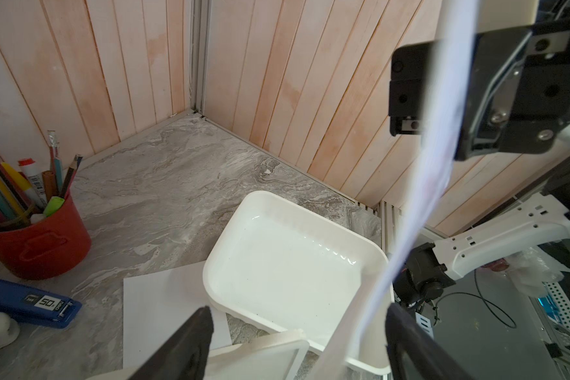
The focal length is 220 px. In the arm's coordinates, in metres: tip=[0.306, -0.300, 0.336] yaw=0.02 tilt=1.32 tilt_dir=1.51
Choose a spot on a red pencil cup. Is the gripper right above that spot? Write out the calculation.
Red pencil cup: at (41, 251)
Spot straight below the gripper: (250, 372)
Offset right in the image ≈ -0.270 m
Offset up in the image ≈ 0.120 m
Image right, in the arm's axes = (cos(yaw), sin(yaw)) = (cos(0.02), sin(0.02)) = (1.000, 0.020)
Image up, in the arm's axes = (-sin(yaw), cos(yaw)) = (-0.020, 1.000)
Move = offset right × image right + offset up × image up = -0.270 × (1.000, 0.020) + 0.120 × (-0.020, 1.000) = (-0.272, 0.115) m
Target = tip + move = (0.306, -0.300) + (-0.272, 0.115) = (0.034, -0.185) m
Length of the move = √((-0.272)² + 0.115²) = 0.295 m
Lined up (within 0.02 m)? 0.295 ≥ 0.02, so no
